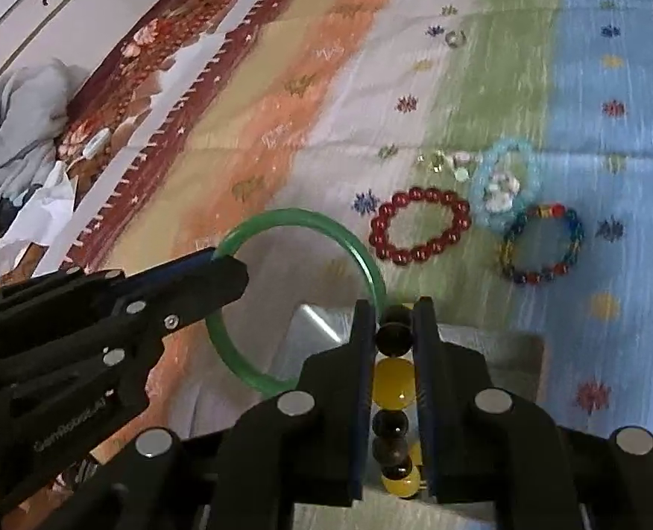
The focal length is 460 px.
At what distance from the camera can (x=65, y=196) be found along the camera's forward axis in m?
0.543

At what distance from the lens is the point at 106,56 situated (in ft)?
2.673

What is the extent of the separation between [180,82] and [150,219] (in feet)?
0.874

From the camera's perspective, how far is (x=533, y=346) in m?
0.202

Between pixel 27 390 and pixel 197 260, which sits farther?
pixel 197 260

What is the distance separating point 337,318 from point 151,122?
0.468 metres

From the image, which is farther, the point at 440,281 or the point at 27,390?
the point at 440,281

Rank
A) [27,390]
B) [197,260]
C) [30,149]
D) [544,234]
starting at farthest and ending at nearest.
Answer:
[30,149] → [544,234] → [197,260] → [27,390]

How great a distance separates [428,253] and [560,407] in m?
0.143

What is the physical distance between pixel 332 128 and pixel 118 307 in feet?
1.075

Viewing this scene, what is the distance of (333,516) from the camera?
0.849 feet

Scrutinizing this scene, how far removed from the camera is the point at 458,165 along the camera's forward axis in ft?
1.149

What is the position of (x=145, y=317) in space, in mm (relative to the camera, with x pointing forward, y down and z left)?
(141, 18, 59)

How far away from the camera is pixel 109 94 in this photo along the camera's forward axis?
0.706 meters

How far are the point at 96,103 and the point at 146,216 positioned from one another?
15.02 inches

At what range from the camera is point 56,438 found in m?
0.094

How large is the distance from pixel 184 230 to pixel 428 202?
24.0 centimetres

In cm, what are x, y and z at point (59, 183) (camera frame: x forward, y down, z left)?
(55.9, -9.9, 38.1)

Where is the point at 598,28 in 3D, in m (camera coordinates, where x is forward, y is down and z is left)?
(0.354, -0.234, -0.269)

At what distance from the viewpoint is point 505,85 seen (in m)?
0.369

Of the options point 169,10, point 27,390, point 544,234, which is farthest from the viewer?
point 169,10

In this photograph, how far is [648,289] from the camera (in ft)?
0.785
